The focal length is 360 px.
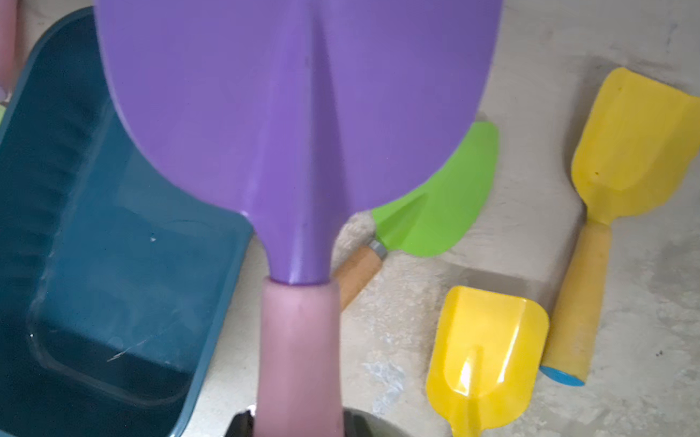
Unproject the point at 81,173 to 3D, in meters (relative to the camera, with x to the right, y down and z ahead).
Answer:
(-0.208, -0.033, 0.254)

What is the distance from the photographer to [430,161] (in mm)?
85

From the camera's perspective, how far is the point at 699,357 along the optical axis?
0.956ft

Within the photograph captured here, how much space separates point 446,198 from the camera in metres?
0.285

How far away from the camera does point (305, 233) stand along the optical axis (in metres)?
0.075

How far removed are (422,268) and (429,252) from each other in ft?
0.040

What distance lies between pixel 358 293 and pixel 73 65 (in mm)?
247

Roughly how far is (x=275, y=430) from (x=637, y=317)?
1.027 feet

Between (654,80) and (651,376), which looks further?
(654,80)

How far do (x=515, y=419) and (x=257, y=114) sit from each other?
0.287 meters

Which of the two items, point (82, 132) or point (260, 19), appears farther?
point (82, 132)

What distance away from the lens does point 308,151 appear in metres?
0.072

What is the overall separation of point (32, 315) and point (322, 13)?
0.302 metres

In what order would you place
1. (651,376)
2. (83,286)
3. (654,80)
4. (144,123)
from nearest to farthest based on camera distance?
(144,123) → (83,286) → (651,376) → (654,80)

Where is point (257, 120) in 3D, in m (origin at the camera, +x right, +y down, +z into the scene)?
(-0.019, -0.018, 0.071)

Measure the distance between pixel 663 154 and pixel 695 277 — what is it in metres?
0.087

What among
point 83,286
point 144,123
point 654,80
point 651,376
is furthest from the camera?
point 654,80

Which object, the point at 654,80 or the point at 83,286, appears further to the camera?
the point at 654,80

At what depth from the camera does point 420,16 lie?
0.077m

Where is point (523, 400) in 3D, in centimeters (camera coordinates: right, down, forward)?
(11.4, 11.5, 25.9)

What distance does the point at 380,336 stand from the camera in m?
0.270

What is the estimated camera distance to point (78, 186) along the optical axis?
9.95 inches

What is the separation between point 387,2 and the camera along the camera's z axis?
7.4 cm
